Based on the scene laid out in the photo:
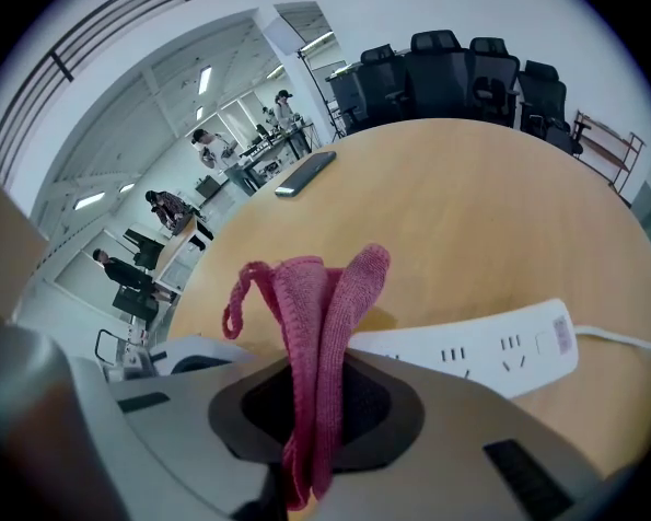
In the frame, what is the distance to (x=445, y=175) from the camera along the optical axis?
21.0 cm

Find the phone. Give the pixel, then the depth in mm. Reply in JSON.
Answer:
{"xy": [304, 171], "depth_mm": 379}

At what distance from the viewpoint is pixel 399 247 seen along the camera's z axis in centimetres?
17.6

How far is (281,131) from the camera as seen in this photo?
2.073 meters

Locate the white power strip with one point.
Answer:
[468, 350]

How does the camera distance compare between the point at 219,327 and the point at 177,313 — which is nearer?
the point at 219,327

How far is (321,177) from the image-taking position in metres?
0.346

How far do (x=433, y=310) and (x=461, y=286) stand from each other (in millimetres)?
36

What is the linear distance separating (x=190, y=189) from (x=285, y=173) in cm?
624.9

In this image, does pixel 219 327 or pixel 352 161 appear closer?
pixel 219 327

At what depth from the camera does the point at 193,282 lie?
0.341m

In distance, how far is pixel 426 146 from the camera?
10.80 inches

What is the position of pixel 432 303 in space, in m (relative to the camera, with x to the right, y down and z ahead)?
(0.096, 0.038, 0.132)

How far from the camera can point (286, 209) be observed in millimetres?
324

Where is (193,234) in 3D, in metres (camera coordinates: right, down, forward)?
(-1.667, -0.336, 1.748)

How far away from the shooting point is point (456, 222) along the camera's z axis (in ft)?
0.536

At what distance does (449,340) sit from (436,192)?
19.4 centimetres

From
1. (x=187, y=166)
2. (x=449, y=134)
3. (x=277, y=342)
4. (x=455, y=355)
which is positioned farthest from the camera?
(x=187, y=166)

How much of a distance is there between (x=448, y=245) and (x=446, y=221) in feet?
0.120
